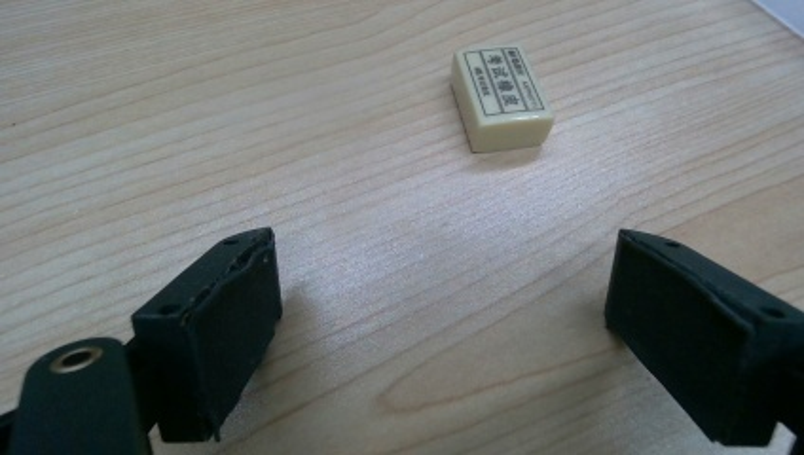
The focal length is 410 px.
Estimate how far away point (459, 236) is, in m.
0.112
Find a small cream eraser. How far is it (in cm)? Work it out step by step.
Position in the image: (503, 107)
Endpoints: (459, 109), (539, 85)
Apparent size = sqrt((539 - 459)^2 + (109 - 85)^2) = 84 px
Actual size ≈ 2.4 cm
Depth = focal length * actual size / apparent size = 410 * 2.4 / 84 = 11.7 cm
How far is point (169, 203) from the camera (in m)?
0.117
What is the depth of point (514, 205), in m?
0.117
